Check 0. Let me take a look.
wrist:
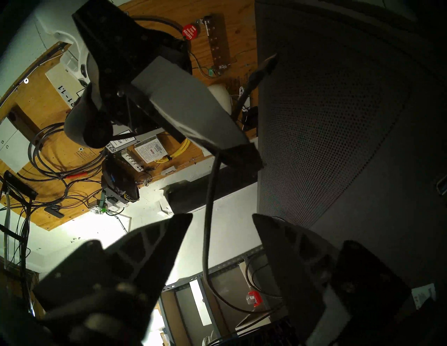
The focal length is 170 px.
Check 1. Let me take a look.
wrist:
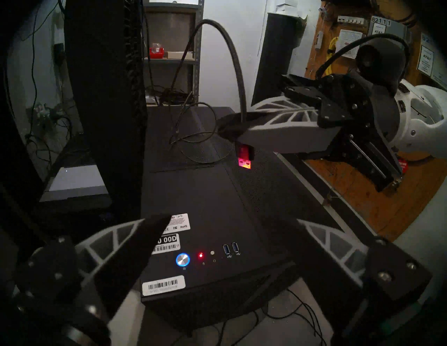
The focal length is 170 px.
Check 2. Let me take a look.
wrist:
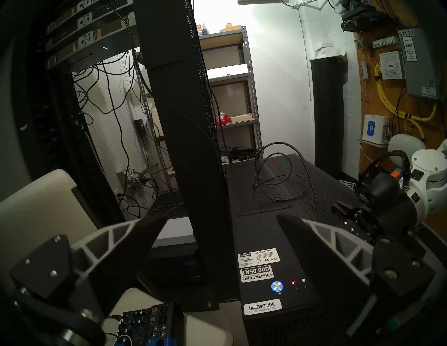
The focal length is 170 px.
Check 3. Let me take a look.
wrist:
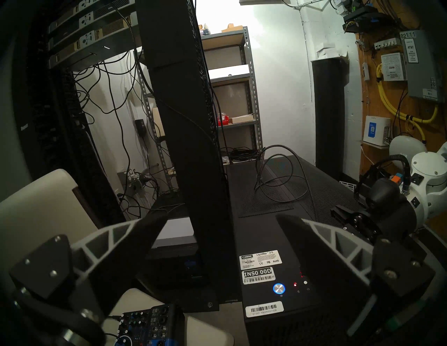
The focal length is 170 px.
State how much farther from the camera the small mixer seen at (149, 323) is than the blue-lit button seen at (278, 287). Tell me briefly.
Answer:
Just about 0.11 meters.
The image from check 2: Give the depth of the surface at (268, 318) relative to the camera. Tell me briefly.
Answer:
Somewhere near 0.19 meters.
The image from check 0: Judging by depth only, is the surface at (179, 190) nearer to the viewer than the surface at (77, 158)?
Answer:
no
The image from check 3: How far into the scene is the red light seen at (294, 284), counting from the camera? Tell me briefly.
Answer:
Estimated at 0.23 meters.
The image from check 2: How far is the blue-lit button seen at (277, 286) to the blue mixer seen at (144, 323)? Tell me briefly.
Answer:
Looks like 0.36 meters.
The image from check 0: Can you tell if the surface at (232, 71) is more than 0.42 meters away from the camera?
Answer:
yes
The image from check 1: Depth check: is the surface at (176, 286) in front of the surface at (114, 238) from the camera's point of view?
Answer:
no
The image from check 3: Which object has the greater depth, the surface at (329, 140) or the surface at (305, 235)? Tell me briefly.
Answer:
The surface at (329, 140), I'd say.
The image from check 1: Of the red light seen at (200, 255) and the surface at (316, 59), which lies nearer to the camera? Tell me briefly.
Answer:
The red light seen at (200, 255) is closest.
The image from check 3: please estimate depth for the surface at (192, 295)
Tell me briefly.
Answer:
I'd say 0.86 meters.
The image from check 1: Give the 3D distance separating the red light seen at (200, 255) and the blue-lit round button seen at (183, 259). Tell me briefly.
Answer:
It comes to 0.02 meters.
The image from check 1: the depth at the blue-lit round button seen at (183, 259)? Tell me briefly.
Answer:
About 0.21 meters from the camera.
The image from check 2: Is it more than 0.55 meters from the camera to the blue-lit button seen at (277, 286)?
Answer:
no
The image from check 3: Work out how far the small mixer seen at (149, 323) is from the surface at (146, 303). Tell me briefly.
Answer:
approx 0.11 meters
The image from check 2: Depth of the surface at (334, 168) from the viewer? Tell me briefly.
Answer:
The camera is 1.66 meters from the surface at (334, 168).
